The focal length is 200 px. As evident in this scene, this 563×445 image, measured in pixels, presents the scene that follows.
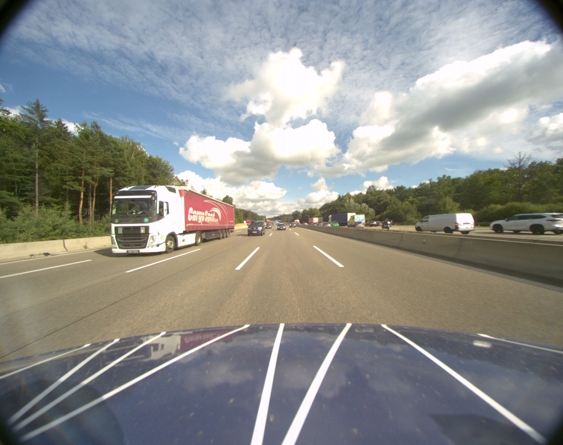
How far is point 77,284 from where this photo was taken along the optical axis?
19.3 feet

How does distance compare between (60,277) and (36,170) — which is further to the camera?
(36,170)

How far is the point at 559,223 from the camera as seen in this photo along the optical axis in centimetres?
1461

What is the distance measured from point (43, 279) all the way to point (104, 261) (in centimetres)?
325

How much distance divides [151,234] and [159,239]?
493 mm

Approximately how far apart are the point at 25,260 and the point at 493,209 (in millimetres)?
54932

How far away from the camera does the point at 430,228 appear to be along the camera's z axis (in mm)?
20260

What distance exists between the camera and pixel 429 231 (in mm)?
20376

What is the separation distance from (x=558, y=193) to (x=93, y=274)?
67.6 metres

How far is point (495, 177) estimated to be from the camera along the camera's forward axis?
49295 millimetres

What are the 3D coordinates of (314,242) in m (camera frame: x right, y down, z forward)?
(2.50, 1.42, 15.48)

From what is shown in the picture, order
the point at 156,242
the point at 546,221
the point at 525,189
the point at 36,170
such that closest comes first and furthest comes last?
the point at 156,242 < the point at 546,221 < the point at 36,170 < the point at 525,189

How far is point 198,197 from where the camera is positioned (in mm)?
15054

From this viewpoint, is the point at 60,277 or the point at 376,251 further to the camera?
the point at 376,251

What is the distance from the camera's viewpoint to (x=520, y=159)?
4520 centimetres

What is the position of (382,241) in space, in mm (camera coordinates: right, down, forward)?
(6368, 1073, 12592)

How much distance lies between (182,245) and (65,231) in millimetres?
30965

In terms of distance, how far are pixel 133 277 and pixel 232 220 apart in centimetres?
1860

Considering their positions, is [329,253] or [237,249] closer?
[329,253]

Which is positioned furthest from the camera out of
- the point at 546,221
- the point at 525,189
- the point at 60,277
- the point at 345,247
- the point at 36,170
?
the point at 525,189

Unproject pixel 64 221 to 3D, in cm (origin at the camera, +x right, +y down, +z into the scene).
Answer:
(-2897, -40, 2627)

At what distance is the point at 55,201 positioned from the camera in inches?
1417

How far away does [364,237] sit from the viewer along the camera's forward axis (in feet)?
50.0
